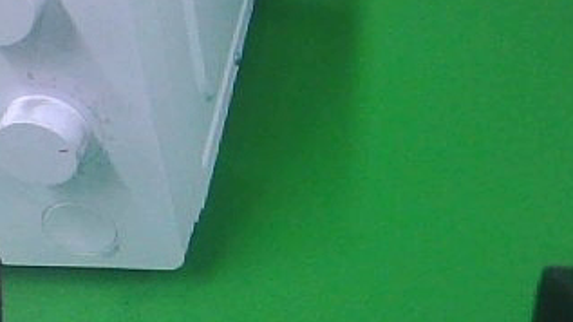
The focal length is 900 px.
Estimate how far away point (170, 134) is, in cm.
38.8
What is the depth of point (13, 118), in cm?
36.0
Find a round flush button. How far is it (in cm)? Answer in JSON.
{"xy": [82, 230], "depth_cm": 41.4}
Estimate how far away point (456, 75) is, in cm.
52.8
